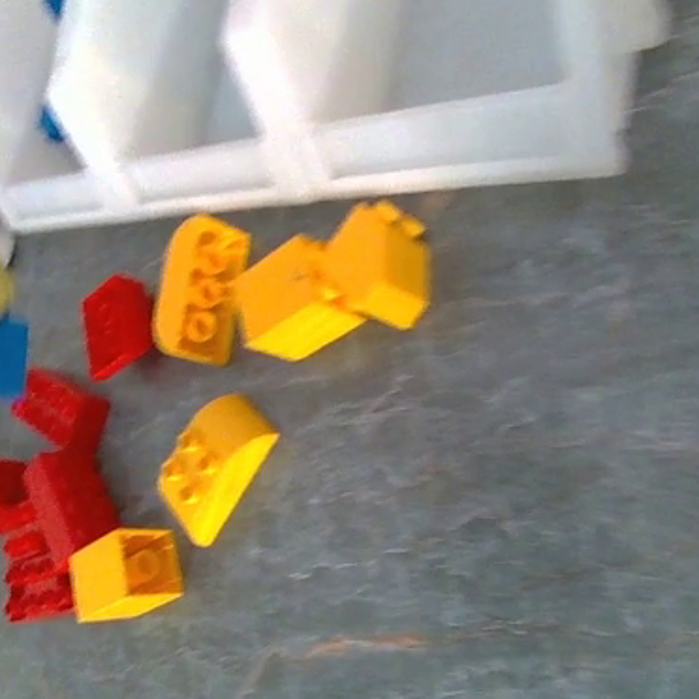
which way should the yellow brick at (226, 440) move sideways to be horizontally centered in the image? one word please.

Right.

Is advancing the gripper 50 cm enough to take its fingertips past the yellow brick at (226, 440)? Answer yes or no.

Yes.

